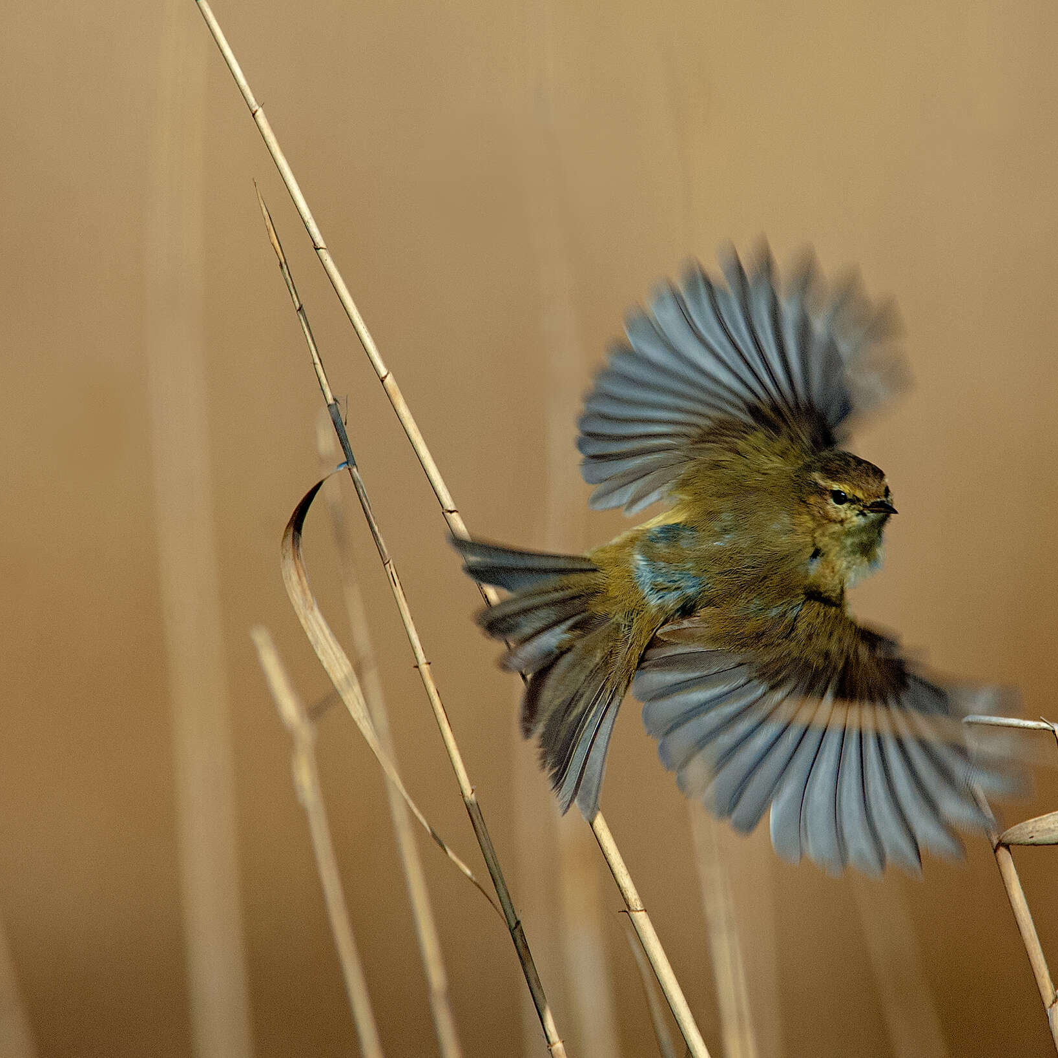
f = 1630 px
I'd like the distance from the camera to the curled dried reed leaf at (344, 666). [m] 0.385
